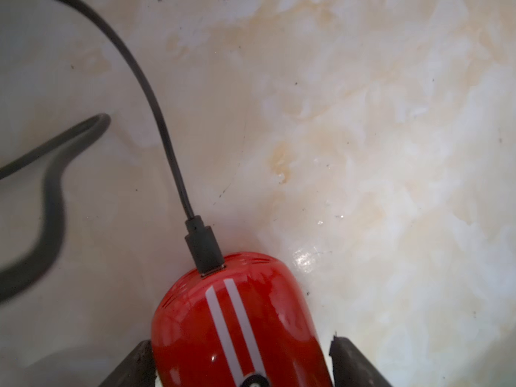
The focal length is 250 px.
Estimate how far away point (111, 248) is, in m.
0.097
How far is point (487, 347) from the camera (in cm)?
14.1
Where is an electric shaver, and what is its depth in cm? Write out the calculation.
Location: (240, 350)
Opposite edges: (164, 386), (315, 336)
Span in pixels = sqrt((315 - 164)^2 + (386 - 336)^2) = 159 px
Physical span: about 4.8 cm
Distance from the camera = focal length * physical span / span in pixels = 250 * 4.8 / 159 = 7.5 cm
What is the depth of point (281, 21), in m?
0.103
